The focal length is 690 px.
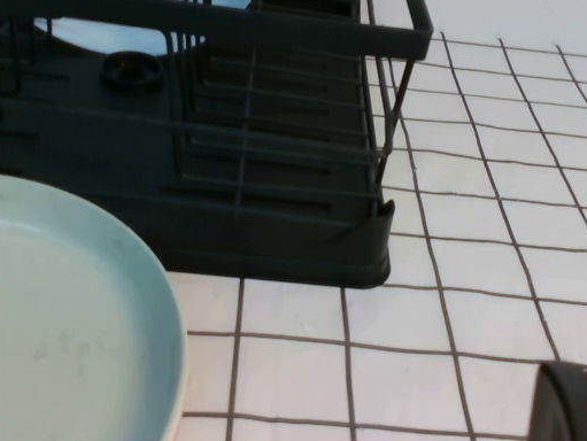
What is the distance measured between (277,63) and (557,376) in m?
0.408

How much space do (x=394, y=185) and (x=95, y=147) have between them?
0.578ft

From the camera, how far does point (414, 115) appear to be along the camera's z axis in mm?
491

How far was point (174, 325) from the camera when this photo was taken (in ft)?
0.904

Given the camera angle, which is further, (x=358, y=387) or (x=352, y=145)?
(x=352, y=145)

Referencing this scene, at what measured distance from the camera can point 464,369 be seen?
1.061ft

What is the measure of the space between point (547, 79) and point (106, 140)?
358mm

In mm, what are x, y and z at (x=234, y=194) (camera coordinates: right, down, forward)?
(-30, -13, 359)

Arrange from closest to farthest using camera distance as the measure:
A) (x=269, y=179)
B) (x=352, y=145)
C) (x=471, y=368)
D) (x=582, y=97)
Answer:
(x=471, y=368), (x=269, y=179), (x=352, y=145), (x=582, y=97)

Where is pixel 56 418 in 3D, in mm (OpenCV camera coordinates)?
(-87, 73, 259)

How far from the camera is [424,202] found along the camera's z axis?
0.416 metres

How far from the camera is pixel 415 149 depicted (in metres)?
0.458

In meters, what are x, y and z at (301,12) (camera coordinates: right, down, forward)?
(0.006, -0.162, 0.537)

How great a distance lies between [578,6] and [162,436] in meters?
0.514

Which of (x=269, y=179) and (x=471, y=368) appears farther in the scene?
(x=269, y=179)

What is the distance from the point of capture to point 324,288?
344 millimetres

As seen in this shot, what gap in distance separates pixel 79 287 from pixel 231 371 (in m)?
0.074

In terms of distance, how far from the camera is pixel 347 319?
0.333 metres

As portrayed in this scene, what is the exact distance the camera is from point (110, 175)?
36.2 cm

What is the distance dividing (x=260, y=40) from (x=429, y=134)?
0.775ft

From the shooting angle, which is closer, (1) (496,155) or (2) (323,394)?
(2) (323,394)

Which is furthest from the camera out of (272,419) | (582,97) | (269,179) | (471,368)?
(582,97)

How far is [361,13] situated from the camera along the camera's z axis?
0.553 metres
